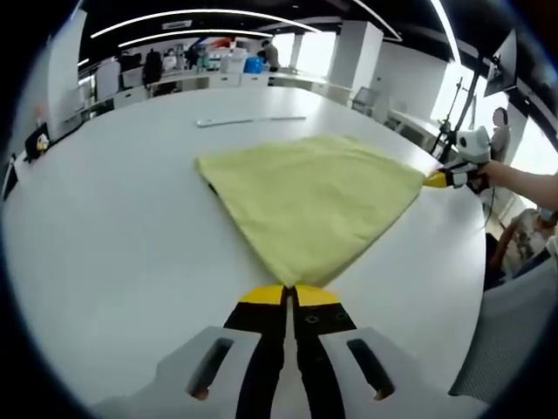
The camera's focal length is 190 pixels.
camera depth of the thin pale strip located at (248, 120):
39.7 cm
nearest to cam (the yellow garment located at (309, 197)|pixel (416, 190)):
the yellow garment located at (309, 197)
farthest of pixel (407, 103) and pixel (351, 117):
pixel (407, 103)
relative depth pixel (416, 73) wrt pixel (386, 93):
-81.4 cm
